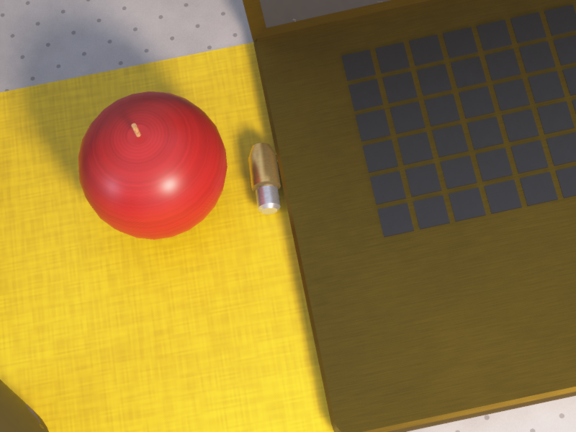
camera-to-plug at (265, 178) distance:
28.6 inches
camera range to point (438, 115):
28.9 inches
point (204, 215) distance from lens:
27.9 inches
point (569, 93) depth:
28.8 inches
lens-to-point (118, 185) distance:
26.9 inches
